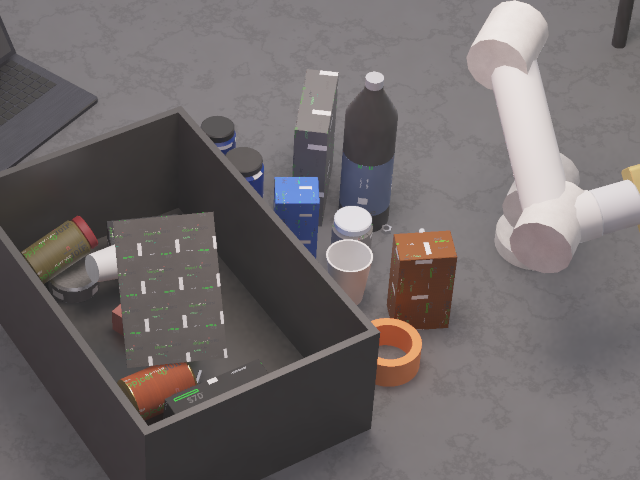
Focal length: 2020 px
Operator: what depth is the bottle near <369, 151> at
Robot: The bottle near <369, 151> appears at a camera distance of 3.35 meters.
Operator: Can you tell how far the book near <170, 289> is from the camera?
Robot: Along the camera's viewing axis, the book near <170, 289> is 3.13 meters out.
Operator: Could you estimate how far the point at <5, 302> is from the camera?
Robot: The distance between the lens and the point at <5, 302> is 3.22 meters.
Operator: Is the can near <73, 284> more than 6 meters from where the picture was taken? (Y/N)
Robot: N
